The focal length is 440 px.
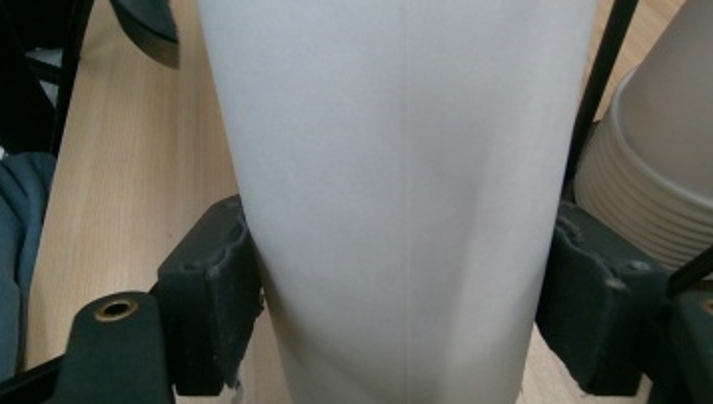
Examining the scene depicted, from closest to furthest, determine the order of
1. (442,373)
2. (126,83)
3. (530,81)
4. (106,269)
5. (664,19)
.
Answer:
(530,81) < (442,373) < (106,269) < (664,19) < (126,83)

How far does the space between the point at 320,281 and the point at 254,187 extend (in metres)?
0.018

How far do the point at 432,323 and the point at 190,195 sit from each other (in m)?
0.204

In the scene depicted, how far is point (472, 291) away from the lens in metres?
0.067

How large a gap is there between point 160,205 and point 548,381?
0.209m

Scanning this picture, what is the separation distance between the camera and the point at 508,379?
0.083 meters

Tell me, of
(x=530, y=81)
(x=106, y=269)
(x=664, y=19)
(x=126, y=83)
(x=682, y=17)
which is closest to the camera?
(x=530, y=81)

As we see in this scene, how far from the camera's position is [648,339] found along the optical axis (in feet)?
0.216

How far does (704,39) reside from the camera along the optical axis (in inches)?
4.65

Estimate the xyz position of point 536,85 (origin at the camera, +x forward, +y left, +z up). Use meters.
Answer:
(0.054, -0.023, 0.015)

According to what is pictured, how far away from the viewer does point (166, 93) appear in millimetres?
291

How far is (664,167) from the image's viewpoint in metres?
0.140

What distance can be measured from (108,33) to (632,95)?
14.20 inches

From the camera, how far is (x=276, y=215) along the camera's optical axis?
6.7 cm

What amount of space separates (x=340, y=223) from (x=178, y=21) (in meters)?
0.336

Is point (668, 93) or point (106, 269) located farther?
point (106, 269)

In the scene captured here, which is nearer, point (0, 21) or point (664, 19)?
point (664, 19)

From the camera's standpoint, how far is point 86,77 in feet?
1.029

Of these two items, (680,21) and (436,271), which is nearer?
(436,271)

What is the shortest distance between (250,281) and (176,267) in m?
0.017

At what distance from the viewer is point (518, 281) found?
0.232 ft

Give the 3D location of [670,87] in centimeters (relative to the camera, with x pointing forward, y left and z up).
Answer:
(13.1, -9.5, 3.5)

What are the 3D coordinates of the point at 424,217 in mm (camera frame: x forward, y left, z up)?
(60, -9, -2)
